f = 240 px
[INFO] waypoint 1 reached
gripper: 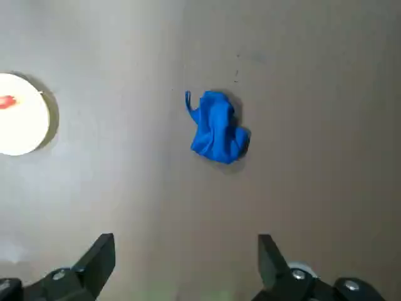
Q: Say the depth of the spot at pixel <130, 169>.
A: Approximately 57.8 centimeters.
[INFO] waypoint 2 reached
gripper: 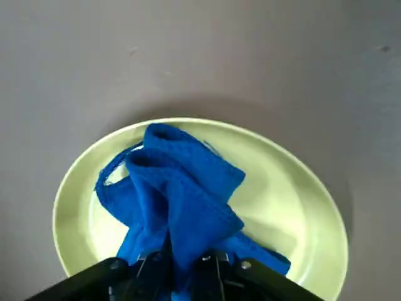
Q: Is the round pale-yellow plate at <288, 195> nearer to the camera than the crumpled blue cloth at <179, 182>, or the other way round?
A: The crumpled blue cloth, it seems.
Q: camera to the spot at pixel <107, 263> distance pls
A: Around 10.4 centimeters.
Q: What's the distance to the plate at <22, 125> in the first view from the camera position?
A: The camera is 55.2 centimeters from the plate at <22, 125> in the first view.
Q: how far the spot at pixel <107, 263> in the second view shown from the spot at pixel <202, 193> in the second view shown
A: I'd say 5.4 centimeters.
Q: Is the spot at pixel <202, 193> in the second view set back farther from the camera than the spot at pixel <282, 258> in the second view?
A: Nope.
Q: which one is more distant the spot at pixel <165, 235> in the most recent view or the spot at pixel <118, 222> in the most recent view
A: The spot at pixel <118, 222> in the most recent view, I'd say.
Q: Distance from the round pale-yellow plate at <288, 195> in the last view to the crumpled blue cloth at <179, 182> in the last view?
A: Around 7.0 centimeters.
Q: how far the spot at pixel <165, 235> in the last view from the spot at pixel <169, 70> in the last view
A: Straight line: 8.9 centimeters.
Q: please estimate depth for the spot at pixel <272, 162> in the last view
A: Estimated at 14.2 centimeters.
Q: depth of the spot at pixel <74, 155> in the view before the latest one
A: That's 57.5 centimeters.
